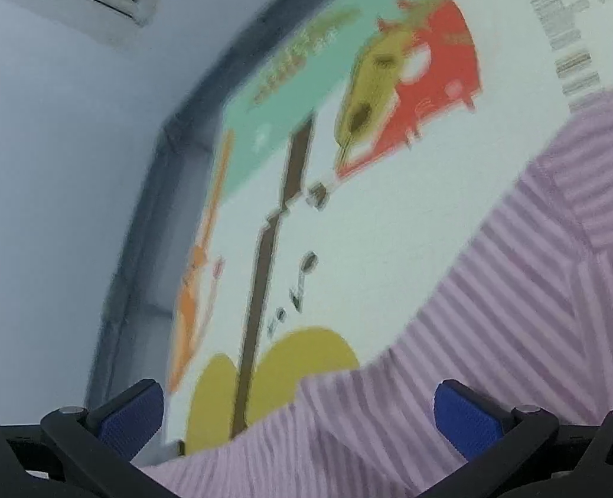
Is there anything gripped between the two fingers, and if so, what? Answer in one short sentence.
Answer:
No, the fingers are wide apart and nothing is gripped between them.
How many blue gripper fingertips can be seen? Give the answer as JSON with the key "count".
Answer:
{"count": 2}
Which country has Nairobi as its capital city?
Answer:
Kenya
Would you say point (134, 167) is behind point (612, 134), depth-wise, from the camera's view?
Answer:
Yes.
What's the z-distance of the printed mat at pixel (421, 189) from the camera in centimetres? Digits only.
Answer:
22.3
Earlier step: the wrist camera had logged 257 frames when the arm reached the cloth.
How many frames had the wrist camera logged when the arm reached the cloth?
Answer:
257 frames
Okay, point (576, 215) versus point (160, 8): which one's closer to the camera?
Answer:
point (576, 215)
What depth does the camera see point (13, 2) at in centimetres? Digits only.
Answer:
116.2
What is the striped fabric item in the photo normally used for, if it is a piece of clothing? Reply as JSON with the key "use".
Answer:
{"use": "wearing on the body"}
